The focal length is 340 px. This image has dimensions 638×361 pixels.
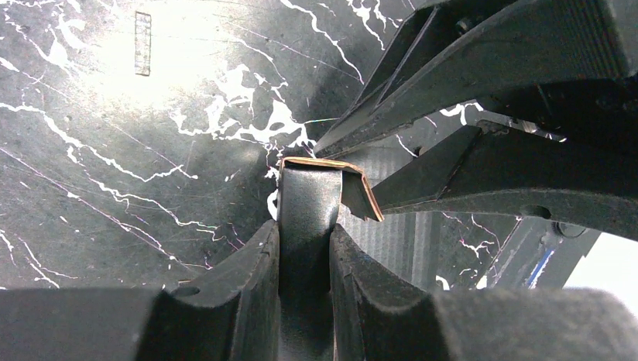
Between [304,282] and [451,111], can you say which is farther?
[451,111]

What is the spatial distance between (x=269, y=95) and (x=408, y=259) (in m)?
0.166

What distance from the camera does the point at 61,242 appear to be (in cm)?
16.2

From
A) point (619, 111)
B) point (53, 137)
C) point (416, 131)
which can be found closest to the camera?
point (619, 111)

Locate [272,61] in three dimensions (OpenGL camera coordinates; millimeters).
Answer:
(-27, 69, -195)

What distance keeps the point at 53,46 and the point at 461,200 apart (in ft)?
0.629

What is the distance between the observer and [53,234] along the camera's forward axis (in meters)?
0.160

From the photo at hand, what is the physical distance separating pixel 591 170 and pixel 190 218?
180mm

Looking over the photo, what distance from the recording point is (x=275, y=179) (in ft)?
0.680

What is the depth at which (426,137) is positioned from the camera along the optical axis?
0.256 metres

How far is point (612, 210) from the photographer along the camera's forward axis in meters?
0.098

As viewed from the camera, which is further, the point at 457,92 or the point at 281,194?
the point at 281,194

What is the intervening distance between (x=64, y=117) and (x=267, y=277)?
13.7cm

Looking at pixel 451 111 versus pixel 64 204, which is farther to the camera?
pixel 451 111

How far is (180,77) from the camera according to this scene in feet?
0.574

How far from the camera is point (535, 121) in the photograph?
5.17 inches

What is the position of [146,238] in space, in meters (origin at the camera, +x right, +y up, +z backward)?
(-0.094, -0.032, -0.179)

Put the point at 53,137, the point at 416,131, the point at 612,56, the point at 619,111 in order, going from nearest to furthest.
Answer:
the point at 612,56 → the point at 619,111 → the point at 53,137 → the point at 416,131

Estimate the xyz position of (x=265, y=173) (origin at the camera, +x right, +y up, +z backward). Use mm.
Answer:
(-33, 4, -204)

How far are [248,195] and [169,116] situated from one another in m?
0.062

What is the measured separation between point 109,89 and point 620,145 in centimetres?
20.5

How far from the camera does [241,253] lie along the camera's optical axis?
100mm

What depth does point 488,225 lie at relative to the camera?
12.02 inches
